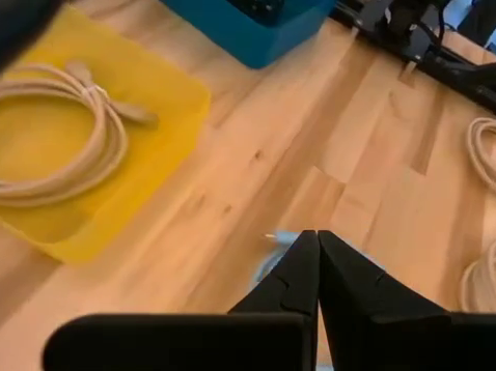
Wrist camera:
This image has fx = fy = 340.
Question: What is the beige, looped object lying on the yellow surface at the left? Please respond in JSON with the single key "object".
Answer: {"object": "coiled cable"}

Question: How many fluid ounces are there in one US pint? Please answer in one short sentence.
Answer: There are 16 US fluid ounces in one US pint.

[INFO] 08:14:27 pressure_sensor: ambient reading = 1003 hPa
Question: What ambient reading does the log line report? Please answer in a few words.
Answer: 1003 hPa

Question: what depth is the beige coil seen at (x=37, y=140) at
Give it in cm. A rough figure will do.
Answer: About 30 cm from the camera.

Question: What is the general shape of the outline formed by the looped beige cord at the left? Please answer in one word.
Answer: Round

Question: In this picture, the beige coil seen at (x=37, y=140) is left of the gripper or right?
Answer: Left, I think.

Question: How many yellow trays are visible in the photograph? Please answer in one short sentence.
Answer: There is one yellow tray visible.

